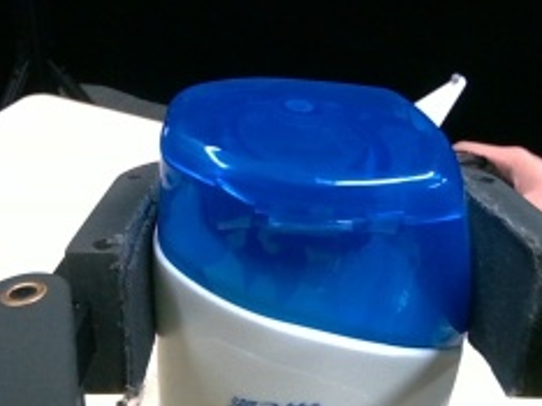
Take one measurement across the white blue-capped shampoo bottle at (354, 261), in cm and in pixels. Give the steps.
Real size ≈ 5.0 cm
Opposite edges: (156, 261), (469, 261)
Size in pixels = 469 − 156 = 313 px
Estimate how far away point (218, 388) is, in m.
0.08
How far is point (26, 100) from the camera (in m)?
0.62
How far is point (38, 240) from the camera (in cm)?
43.0
